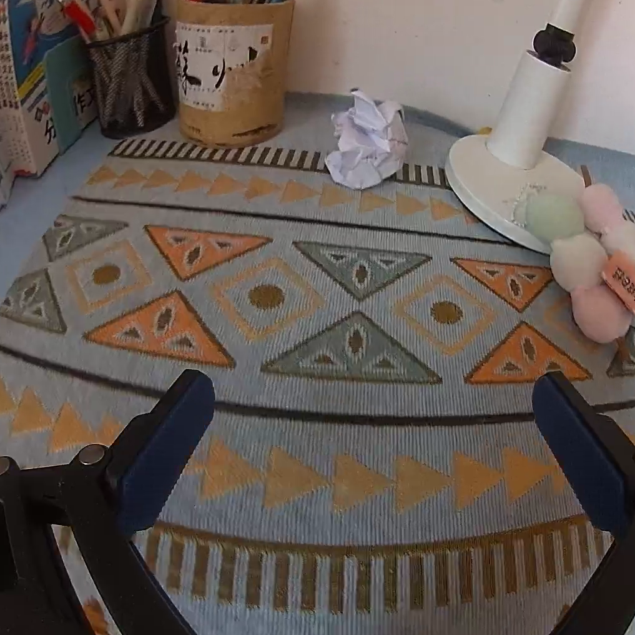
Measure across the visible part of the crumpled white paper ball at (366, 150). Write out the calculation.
Actual span ≈ 6.6 cm
Endpoints: (359, 190), (375, 100)
Span in the image = √((375 − 359)² + (190 − 100)²) = 91 px
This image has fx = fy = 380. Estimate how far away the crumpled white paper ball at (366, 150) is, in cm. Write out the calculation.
Depth = focal length × actual span / span in the image = 380 × 6.6 / 91 = 27.6 cm
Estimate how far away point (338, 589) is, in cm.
10.7
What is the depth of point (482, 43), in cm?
31.0
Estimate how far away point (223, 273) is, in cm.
20.5
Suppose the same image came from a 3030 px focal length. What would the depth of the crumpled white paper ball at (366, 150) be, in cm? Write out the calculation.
Depth = focal length × actual span / span in the image = 3030 × 6.6 / 91 = 219.8 cm
